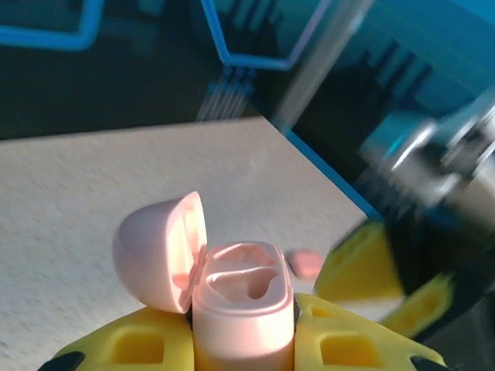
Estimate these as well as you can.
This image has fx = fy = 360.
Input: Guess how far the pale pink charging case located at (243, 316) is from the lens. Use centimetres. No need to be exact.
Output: About 6 centimetres.
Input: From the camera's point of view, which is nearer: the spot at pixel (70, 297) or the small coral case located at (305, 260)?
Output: The spot at pixel (70, 297) is closer to the camera.
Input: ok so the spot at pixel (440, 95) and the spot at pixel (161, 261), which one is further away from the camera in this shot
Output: The farther one is the spot at pixel (440, 95).
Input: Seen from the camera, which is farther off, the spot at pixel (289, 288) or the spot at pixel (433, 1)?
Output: The spot at pixel (433, 1) is further.
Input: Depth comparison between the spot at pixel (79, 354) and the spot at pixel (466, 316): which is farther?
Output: The spot at pixel (466, 316) is further away.
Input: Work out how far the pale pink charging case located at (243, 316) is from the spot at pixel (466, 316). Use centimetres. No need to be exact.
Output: Around 13 centimetres, point to point.
